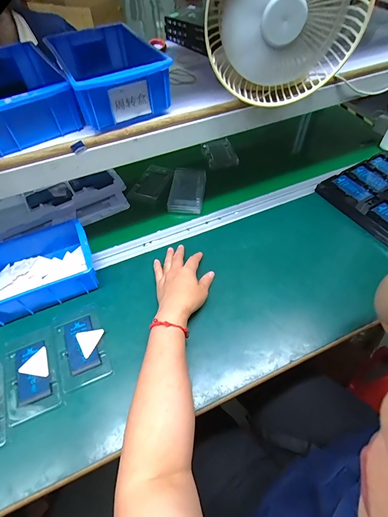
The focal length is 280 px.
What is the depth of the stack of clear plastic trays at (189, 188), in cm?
65.5
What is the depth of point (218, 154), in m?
0.740
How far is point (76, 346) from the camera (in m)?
0.439
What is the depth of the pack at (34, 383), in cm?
42.8
